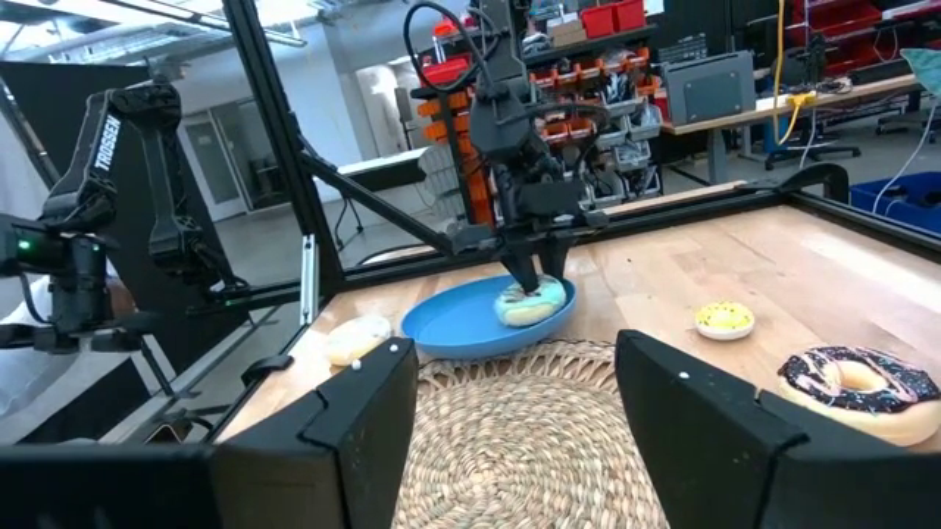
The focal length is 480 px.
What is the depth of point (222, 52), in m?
4.121
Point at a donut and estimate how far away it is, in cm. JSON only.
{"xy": [532, 303], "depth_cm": 49.1}
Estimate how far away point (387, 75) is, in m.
4.602
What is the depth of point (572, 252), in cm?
72.1
